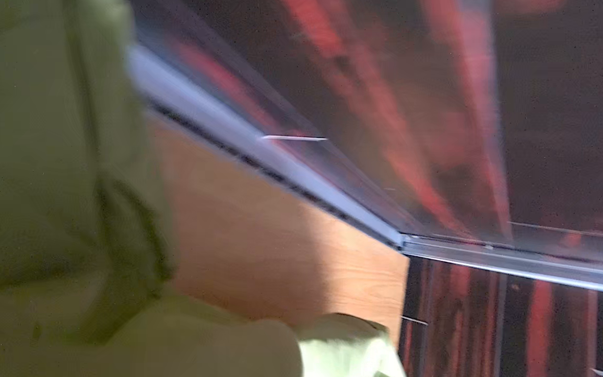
is the spot at pixel <599, 234> nearer to camera compared to the spot at pixel <602, 254>
Yes or no?
Yes
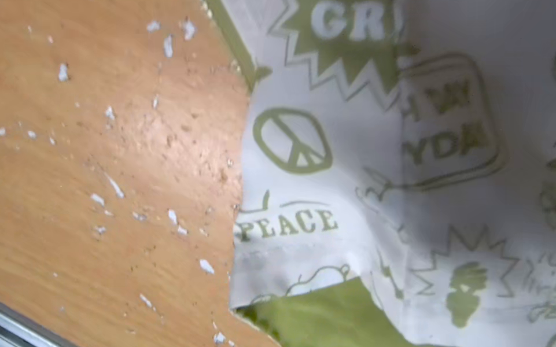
is the spot at pixel <98, 308> nearer to camera compared to the spot at pixel <253, 291>
Yes or no?
No
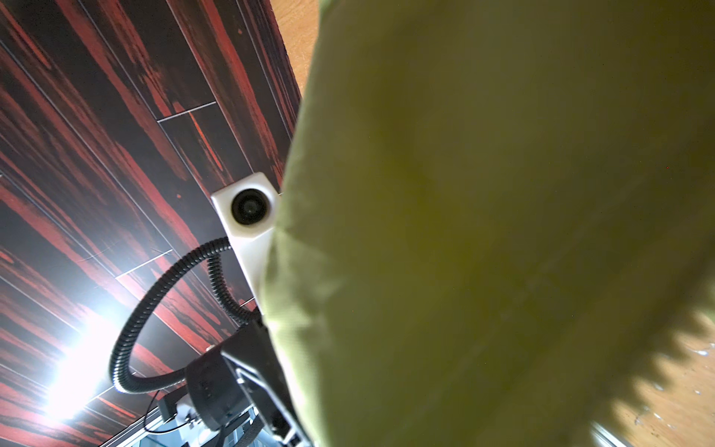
is the spot at pixel <254, 82> nearer to camera compared to the spot at pixel <237, 359>
Yes or no?
No
